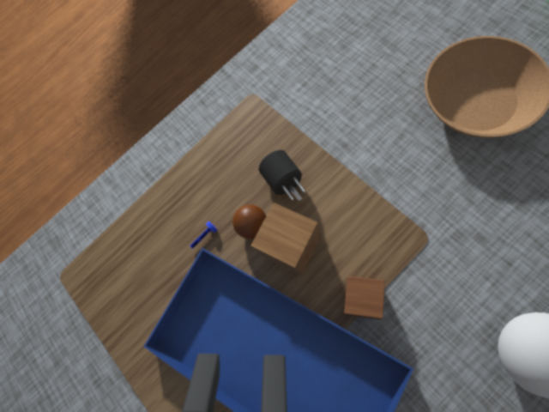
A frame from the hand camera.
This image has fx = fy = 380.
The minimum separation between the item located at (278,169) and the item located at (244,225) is 2.0 cm.
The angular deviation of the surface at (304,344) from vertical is 90 deg.
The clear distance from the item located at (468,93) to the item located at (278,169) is 13.1 cm.
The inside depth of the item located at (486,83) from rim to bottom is 2.4 cm.
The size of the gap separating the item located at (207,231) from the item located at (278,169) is 6.6 cm.
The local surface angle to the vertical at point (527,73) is 38 deg.
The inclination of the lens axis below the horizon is 69 deg.
